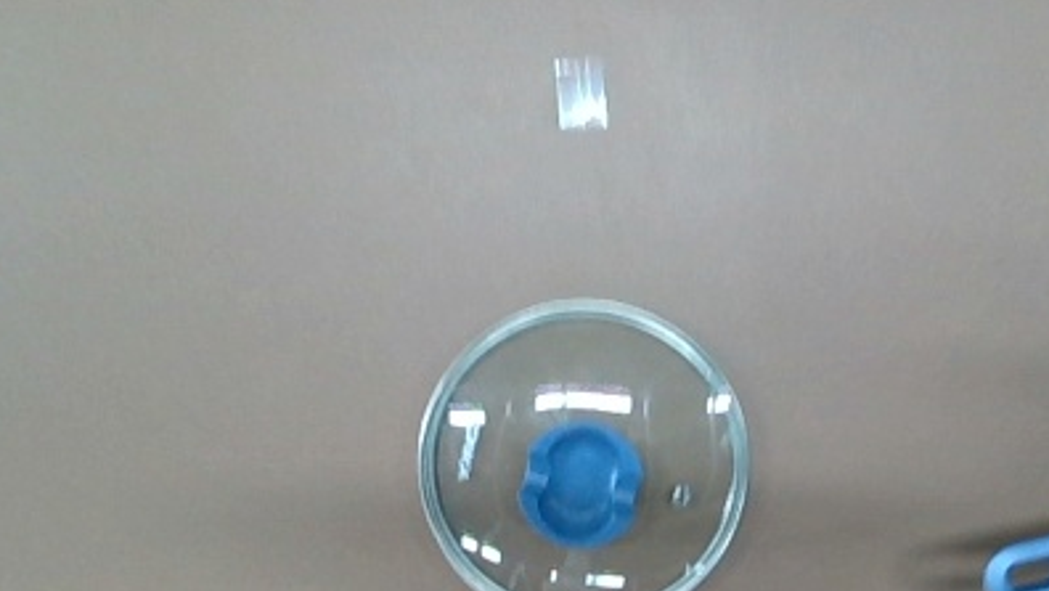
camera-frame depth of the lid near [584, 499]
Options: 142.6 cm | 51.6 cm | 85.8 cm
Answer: 51.6 cm
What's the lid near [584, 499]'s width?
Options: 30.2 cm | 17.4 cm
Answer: 17.4 cm
